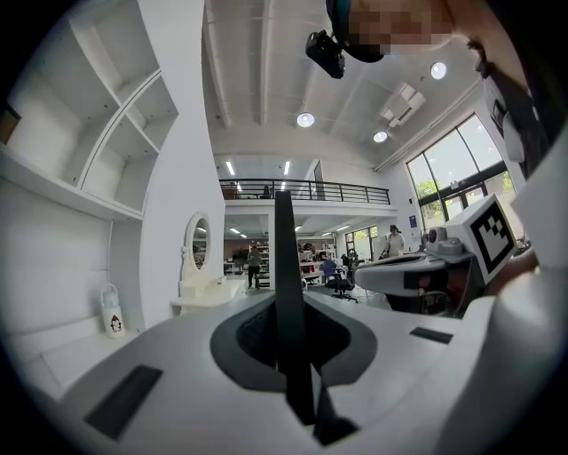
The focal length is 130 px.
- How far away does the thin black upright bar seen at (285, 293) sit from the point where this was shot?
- Approximately 7.8 cm.
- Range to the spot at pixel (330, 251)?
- Looks like 524.3 cm.
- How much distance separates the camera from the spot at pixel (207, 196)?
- That's 151.4 cm.
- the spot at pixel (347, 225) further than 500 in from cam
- Nope
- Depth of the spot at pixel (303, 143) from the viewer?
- 455.9 cm, roughly.
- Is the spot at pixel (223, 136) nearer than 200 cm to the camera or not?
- Nope
